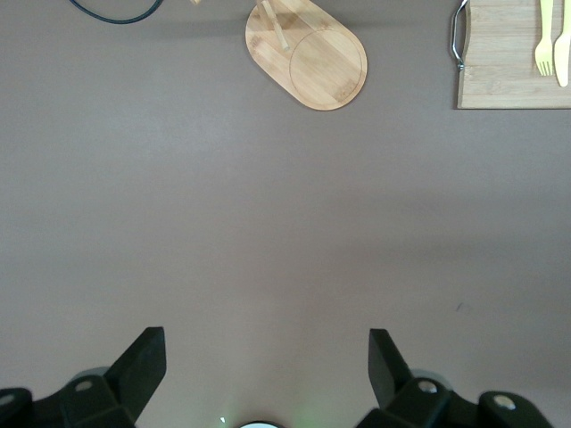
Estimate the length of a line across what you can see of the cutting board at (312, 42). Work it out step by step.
Real size ≈ 13.5 cm
Endpoints: (279, 84), (332, 18)
Apparent size = sqrt((332 - 279)^2 + (84 - 18)^2) = 85 px
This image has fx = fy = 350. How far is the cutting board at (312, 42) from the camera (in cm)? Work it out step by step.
Distance from the camera = focal length * real size / apparent size = 350 * 13.5 / 85 = 55.6 cm
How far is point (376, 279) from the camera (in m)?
0.64
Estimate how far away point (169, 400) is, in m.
0.69
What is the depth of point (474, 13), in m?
0.54
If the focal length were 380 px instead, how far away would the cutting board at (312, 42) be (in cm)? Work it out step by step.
Distance from the camera = focal length * real size / apparent size = 380 * 13.5 / 85 = 60.4 cm
